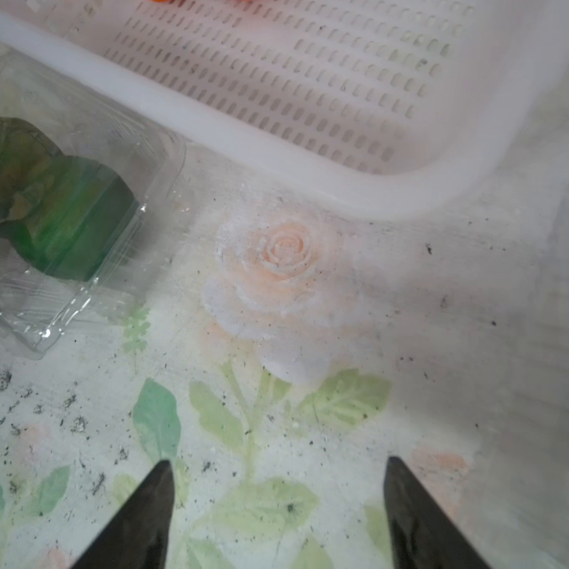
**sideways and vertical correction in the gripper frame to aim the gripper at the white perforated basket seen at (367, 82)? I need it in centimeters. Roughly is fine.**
right 6 centimeters / up 10 centimeters

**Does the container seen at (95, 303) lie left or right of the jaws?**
left

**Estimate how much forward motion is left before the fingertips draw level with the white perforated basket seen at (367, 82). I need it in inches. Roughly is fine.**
approx. 8 inches

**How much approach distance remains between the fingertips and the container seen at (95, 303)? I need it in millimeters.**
approx. 140 millimeters

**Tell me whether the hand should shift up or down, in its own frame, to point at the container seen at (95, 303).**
down

